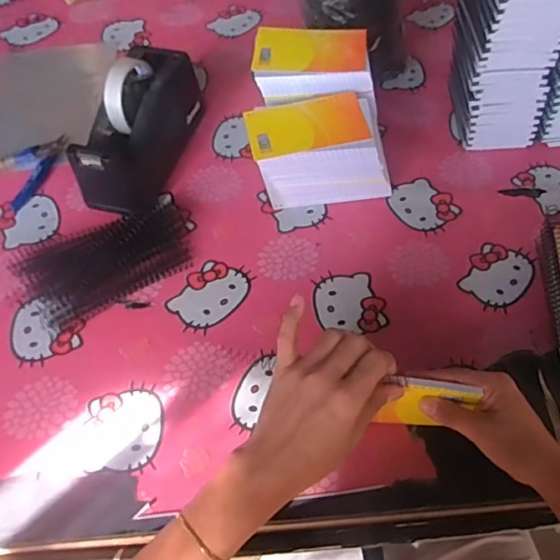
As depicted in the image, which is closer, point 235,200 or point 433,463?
point 433,463

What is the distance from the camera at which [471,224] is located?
62.1cm

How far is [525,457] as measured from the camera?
1.339 ft

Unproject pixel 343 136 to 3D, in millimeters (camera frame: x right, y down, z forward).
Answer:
(72, -157, 592)

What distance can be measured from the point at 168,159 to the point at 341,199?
0.225 meters

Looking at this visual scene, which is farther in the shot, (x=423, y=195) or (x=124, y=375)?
(x=423, y=195)

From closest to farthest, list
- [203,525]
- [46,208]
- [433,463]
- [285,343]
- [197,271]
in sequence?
1. [203,525]
2. [285,343]
3. [433,463]
4. [197,271]
5. [46,208]

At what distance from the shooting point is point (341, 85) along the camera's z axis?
2.062ft

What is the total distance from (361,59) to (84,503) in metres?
0.543

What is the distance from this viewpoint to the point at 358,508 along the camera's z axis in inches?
18.63

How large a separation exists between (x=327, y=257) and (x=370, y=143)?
0.444ft

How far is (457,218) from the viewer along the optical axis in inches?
24.74

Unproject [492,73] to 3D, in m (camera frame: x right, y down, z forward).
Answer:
(0.247, -0.239, 0.598)

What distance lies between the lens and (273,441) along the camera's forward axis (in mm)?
391

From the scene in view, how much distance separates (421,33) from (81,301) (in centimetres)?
64.6

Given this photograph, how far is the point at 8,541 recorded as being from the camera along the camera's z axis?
49.4cm

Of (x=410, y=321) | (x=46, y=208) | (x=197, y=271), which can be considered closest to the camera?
(x=410, y=321)

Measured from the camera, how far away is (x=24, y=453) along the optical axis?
1.746 ft

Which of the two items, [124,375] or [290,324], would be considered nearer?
[290,324]

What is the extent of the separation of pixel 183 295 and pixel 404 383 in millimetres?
281

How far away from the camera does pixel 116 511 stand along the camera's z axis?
0.491 metres

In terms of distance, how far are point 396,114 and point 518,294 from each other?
32.3 cm

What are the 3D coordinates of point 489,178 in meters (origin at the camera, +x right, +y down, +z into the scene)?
(0.266, -0.129, 0.653)
